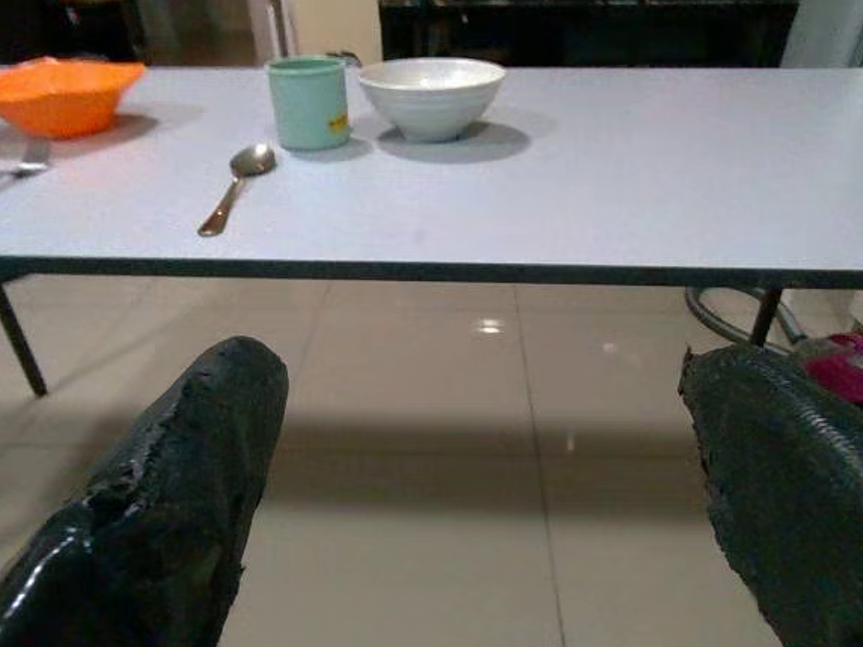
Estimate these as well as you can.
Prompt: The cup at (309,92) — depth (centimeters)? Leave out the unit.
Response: 54.4

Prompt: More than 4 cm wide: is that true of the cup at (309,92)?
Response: yes

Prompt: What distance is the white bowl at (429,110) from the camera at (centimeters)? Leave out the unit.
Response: 53.2

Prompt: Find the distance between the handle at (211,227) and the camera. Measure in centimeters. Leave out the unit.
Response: 44.5

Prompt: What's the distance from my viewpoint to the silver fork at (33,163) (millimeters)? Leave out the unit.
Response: 567

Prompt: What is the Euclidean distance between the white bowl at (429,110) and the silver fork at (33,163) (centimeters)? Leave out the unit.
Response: 37.6

